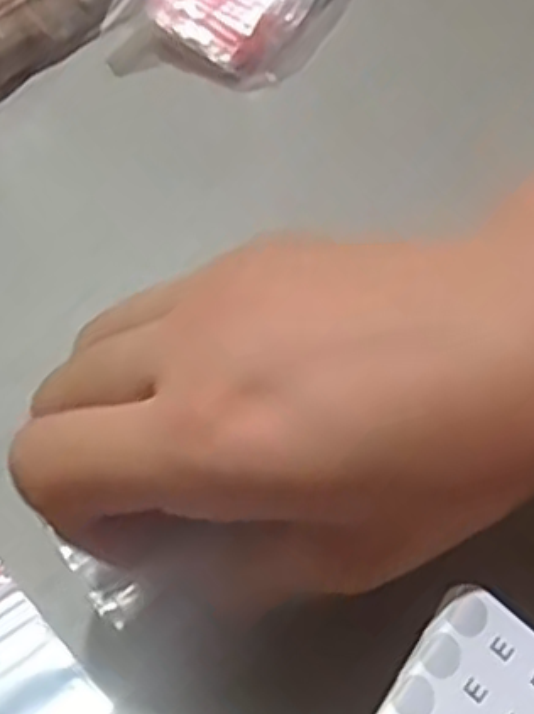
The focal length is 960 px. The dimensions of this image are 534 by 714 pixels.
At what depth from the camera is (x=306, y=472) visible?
0.621ft

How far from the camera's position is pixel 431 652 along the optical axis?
0.660 feet

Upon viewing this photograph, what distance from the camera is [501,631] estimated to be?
207 millimetres

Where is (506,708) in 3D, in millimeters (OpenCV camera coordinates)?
(52, 77, 199)

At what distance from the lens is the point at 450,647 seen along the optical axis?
203 millimetres

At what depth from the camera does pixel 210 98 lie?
1.201ft

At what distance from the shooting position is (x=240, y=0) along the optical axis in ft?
1.218

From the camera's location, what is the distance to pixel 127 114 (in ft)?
1.205

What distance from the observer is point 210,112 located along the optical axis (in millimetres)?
362

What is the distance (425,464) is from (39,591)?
123mm

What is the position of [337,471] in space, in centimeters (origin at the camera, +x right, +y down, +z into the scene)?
(1.4, 2.3, 19.0)

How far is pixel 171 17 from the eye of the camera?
1.221ft

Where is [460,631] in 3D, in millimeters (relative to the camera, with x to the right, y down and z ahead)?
(43, 61, 205)
